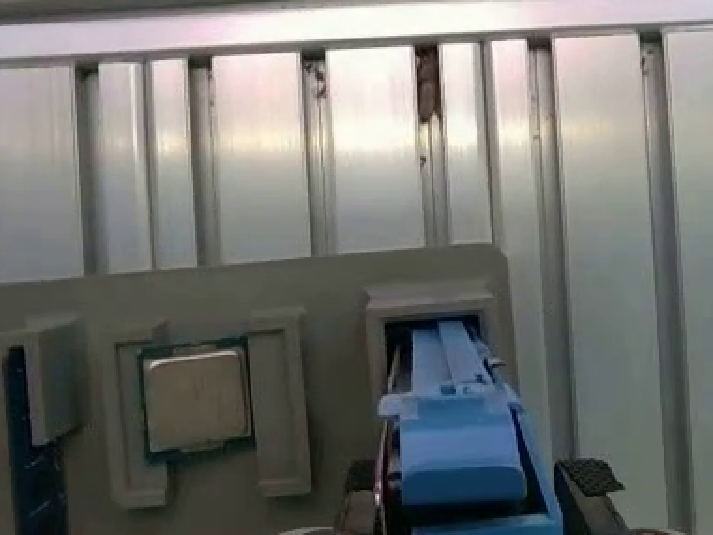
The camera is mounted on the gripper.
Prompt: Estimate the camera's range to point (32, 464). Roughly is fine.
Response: approx. 25 cm

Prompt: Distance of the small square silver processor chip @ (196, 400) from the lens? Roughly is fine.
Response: approx. 25 cm

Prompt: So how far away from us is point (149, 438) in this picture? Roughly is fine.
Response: approx. 25 cm

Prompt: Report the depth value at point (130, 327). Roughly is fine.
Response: approx. 25 cm

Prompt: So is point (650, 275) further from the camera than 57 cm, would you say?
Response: no

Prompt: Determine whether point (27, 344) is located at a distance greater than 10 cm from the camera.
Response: yes

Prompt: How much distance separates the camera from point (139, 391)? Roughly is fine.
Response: approx. 25 cm

